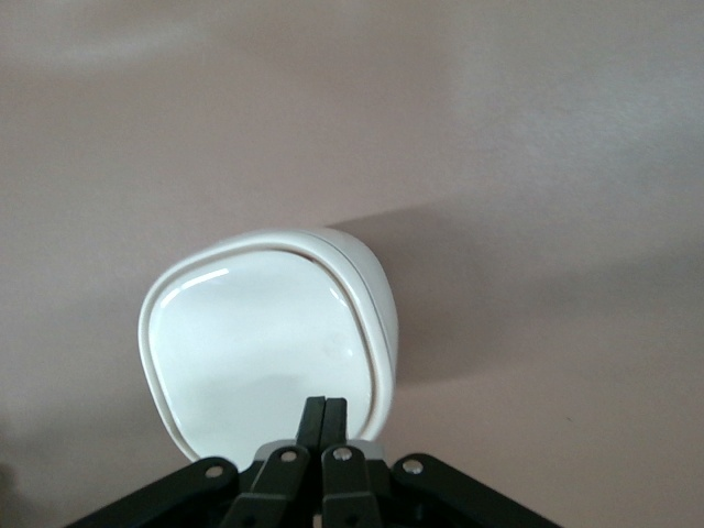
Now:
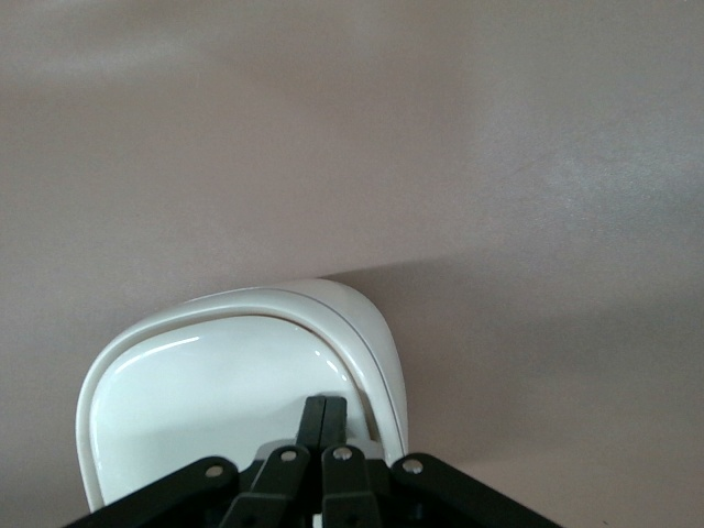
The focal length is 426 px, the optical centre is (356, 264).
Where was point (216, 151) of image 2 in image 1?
[224, 122]
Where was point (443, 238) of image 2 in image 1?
[426, 187]
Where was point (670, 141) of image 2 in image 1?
[620, 90]
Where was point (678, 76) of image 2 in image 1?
[626, 31]
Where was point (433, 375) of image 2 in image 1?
[422, 306]
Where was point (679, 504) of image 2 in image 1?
[629, 400]
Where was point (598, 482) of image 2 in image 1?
[564, 387]
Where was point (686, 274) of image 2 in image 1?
[636, 207]
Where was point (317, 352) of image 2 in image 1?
[318, 273]
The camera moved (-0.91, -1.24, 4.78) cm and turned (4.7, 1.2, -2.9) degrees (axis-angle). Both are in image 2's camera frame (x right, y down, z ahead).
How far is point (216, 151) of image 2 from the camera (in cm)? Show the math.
In image 1: (224, 122)
Lens distortion: small
Without the rotation = (224, 122) rotated by (-4.7, -1.2, 2.9) degrees = (224, 153)
Disparity in x = 224 − 216 = 8 px, too small to triangulate
Estimated depth ≈ 29.9 cm
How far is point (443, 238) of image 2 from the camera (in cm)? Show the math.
In image 1: (426, 187)
Lens distortion: small
Without the rotation = (426, 187) rotated by (-4.7, -1.2, 2.9) degrees = (419, 226)
Disparity in x = 419 − 443 = -24 px
Pixels from centre = 419 − 356 = 63 px
Depth = (focal length × move right − pixels from centre × move ahead) / disparity = (426 × (-0.91) − 63 × 4.78) / (-24) = (-387.66 − 301.14) / (-24) = -688.8 / (-24) = 28.7 cm
